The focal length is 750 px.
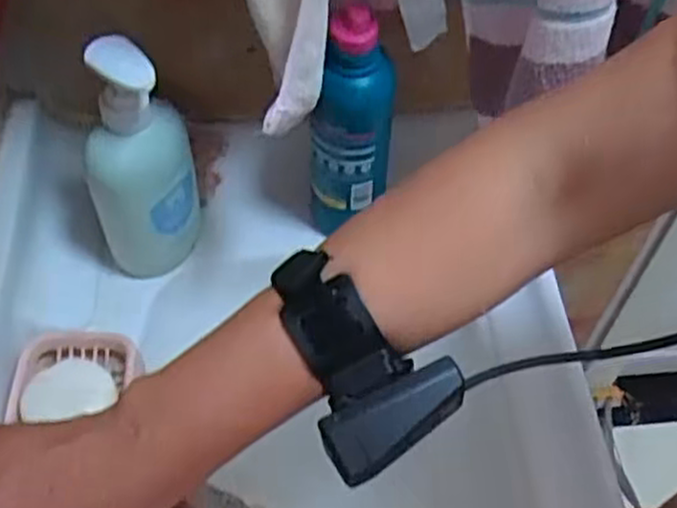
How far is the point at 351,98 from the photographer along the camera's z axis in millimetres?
570

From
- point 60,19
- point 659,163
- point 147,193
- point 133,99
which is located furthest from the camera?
point 60,19

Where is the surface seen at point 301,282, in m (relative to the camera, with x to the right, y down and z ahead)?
(-0.016, 0.014, 0.344)

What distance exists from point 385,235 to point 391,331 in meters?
0.045

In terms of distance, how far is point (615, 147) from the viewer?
30.8 cm

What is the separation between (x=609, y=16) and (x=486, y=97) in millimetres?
131

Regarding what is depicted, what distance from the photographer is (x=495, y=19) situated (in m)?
0.517

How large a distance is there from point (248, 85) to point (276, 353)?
448 mm

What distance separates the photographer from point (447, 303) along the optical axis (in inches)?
13.53

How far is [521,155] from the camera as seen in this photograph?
322mm

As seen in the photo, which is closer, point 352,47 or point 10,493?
point 10,493

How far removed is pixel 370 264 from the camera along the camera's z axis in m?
0.334

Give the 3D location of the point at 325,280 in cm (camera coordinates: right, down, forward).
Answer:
(-0.5, 1.3, 33.8)

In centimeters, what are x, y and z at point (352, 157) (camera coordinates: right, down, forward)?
(1.3, -7.5, 60.9)

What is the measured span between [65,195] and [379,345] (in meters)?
0.452

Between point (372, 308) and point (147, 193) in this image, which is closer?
point (372, 308)

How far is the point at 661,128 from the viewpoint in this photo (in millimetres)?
299

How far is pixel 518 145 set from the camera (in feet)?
1.069

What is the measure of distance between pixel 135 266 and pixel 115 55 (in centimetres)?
20.1

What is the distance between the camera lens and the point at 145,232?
624 mm

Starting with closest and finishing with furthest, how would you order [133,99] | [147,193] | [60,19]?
[133,99] < [147,193] < [60,19]

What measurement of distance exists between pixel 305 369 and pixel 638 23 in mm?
335
